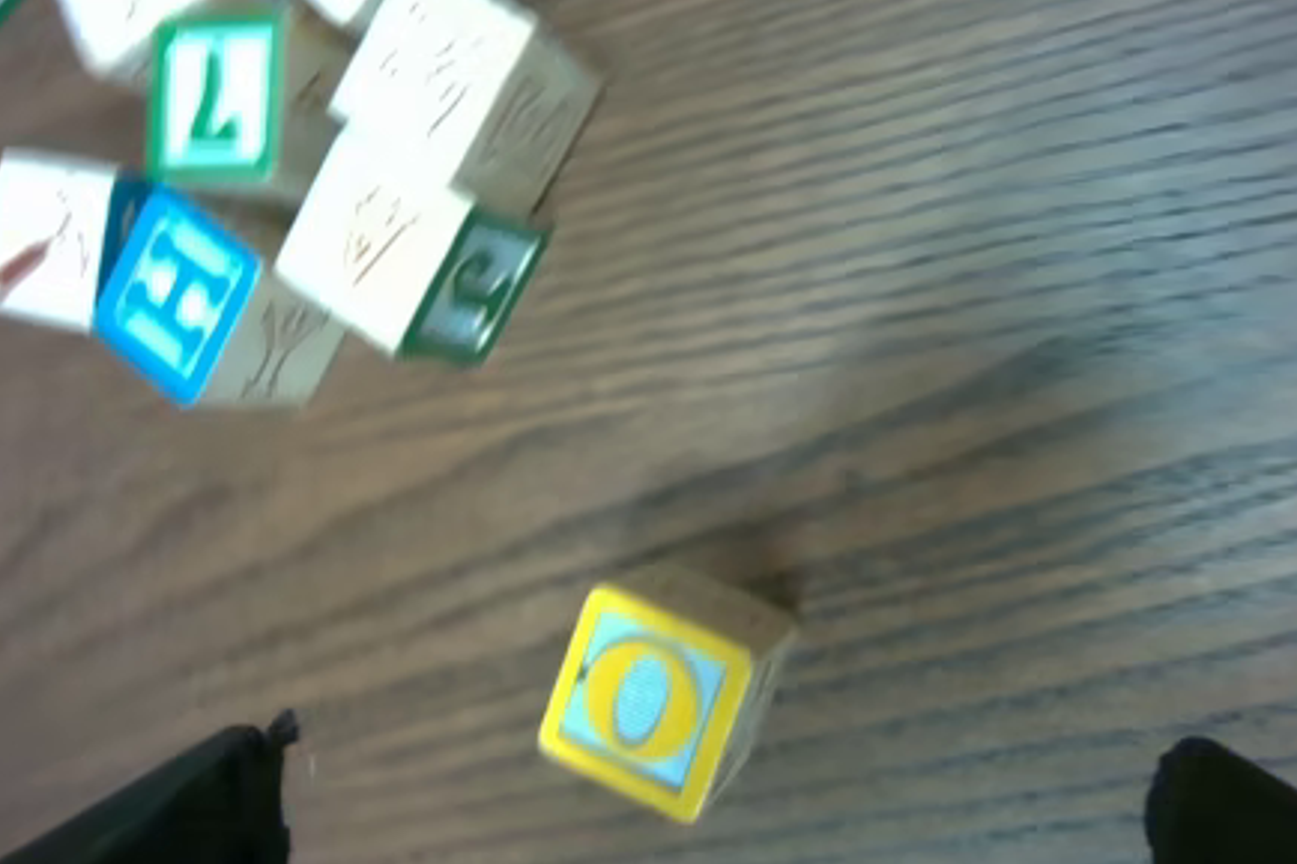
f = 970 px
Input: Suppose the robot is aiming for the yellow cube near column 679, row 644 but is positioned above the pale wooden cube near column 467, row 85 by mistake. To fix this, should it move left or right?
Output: Right
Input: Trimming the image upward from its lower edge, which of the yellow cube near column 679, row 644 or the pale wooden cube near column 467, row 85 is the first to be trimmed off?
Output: The yellow cube
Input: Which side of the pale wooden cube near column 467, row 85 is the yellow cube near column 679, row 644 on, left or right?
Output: Right
